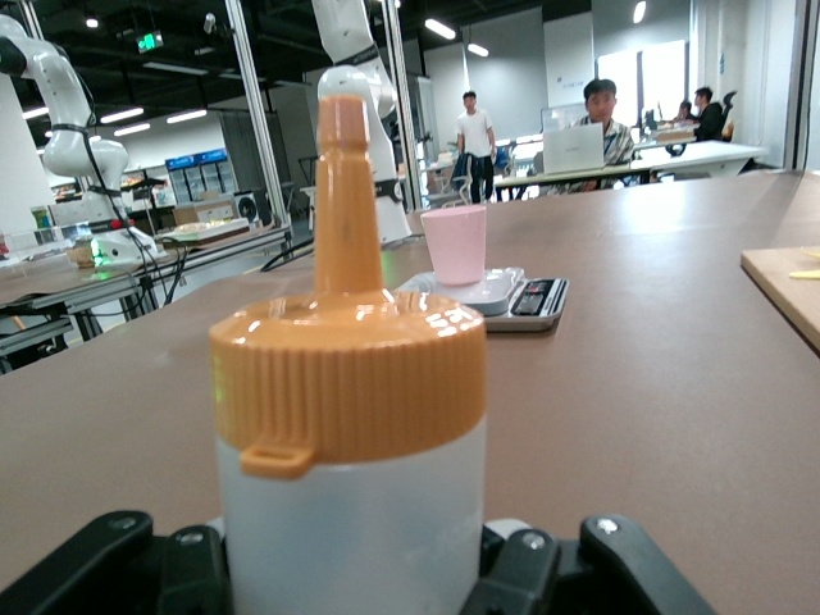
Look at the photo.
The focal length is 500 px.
Question: I'm wondering whether the cup at (x=454, y=229) is less wide than 14 centimeters.
[A] Yes [B] No
Answer: [A] Yes

Question: Looking at this photo, what's the depth of the bottle?
[A] 14.7 centimeters [B] 27.6 centimeters [C] 7.8 centimeters [D] 52.0 centimeters
Answer: [C] 7.8 centimeters

Question: How far is the bottle at (x=351, y=383) located from the cup at (x=454, y=229)?
[A] 48.4 centimeters [B] 29.9 centimeters
Answer: [A] 48.4 centimeters

